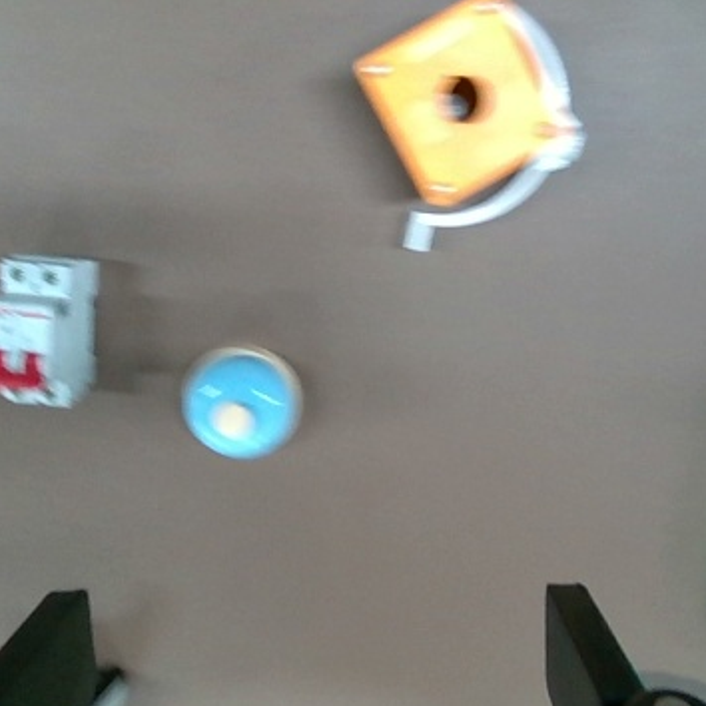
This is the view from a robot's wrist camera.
How much should the claw move across and up or down to aim at the circuit breaker near [34, 357]? (in cm) -> 15.5 cm left, then 1.5 cm up
What depth does the camera see the circuit breaker near [34, 357] at? (in cm) -> 38.5 cm
